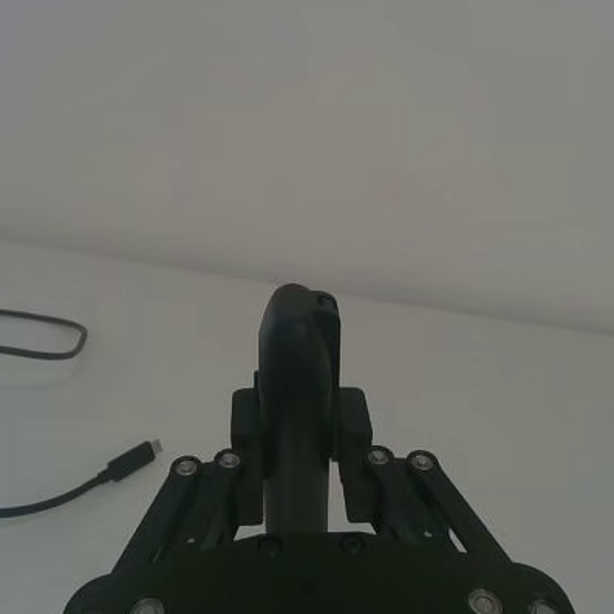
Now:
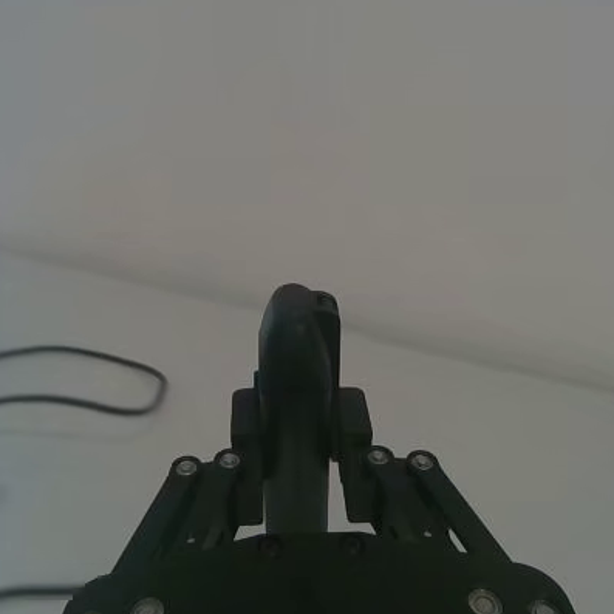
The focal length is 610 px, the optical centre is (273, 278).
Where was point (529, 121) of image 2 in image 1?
[459, 94]
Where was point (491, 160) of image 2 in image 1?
[425, 132]
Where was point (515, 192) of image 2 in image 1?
[448, 163]
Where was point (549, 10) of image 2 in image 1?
out of view
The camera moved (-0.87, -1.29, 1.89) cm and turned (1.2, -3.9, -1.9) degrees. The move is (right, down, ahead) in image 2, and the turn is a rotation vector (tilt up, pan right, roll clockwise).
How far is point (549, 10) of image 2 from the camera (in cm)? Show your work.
Same point in image 1: out of view, so can't triangulate
Estimated depth ≈ 44.7 cm
